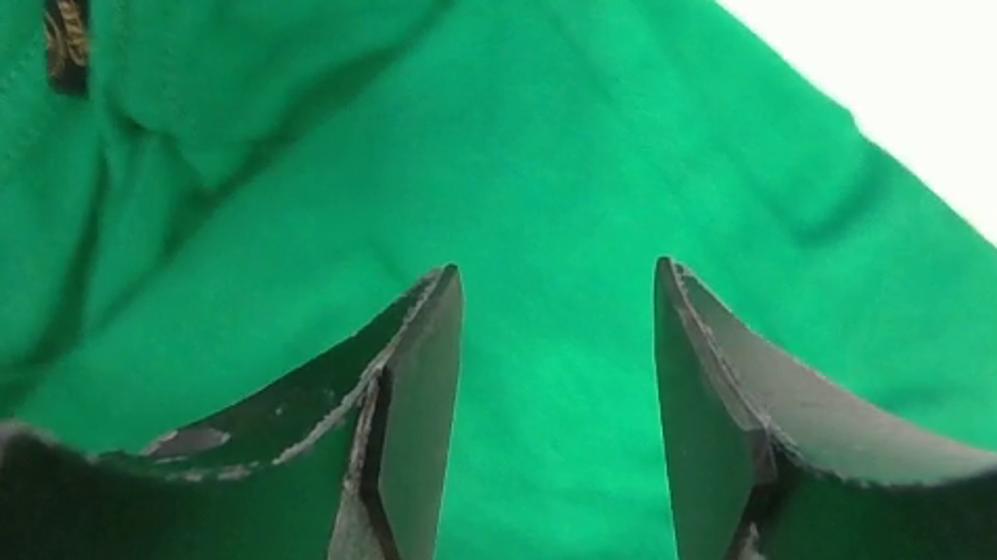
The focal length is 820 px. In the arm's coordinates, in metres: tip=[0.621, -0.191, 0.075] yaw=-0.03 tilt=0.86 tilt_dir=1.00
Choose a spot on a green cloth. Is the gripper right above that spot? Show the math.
Green cloth: pixel (389, 55)
Spot straight below the gripper: (444, 227)
Error right in the picture ≈ -0.013 m
Error up in the picture ≈ 0.041 m
Picture right, in the arm's axes = (cos(yaw), sin(yaw)) = (cos(-0.03), sin(-0.03)) = (1.000, -0.030)
Picture up, in the arm's axes = (-sin(yaw), cos(yaw)) = (0.030, 1.000)
Move = error right × picture right + error up × picture up = -0.013 × (1.000, -0.030) + 0.041 × (0.030, 1.000) = (-0.012, 0.041) m
Goal = tip + move = (0.621, -0.191) + (-0.012, 0.041) = (0.609, -0.150) m
Distance to move = √((-0.012)² + 0.041²) = 0.043 m
Lined up (within 0.02 m)? 0.043 ≥ 0.02, so no
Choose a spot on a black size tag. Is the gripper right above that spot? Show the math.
Black size tag: pixel (63, 3)
Spot straight below the gripper: (444, 227)
Error right in the picture ≈ -0.073 m
Error up in the picture ≈ 0.050 m
Picture right, in the arm's axes = (cos(yaw), sin(yaw)) = (cos(-0.03), sin(-0.03)) = (1.000, -0.030)
Picture up, in the arm's axes = (-sin(yaw), cos(yaw)) = (0.030, 1.000)
Move = error right × picture right + error up × picture up = -0.073 × (1.000, -0.030) + 0.050 × (0.030, 1.000) = (-0.071, 0.052) m
Goal = tip + move = (0.621, -0.191) + (-0.071, 0.052) = (0.550, -0.139) m
Distance to move = √((-0.071)² + 0.052²) = 0.088 m
Lined up (within 0.02 m)? 0.088 ≥ 0.02, so no
